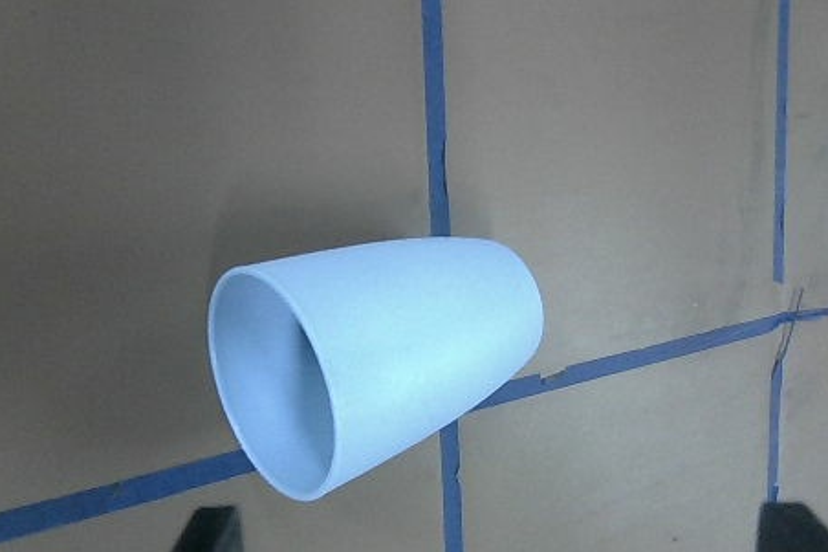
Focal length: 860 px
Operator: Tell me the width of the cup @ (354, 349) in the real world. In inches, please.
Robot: Around 2.8 inches, I'd say.
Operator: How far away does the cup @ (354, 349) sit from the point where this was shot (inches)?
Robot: Its depth is about 10.4 inches.
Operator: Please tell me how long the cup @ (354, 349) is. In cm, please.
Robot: I'd say 12.2 centimeters.
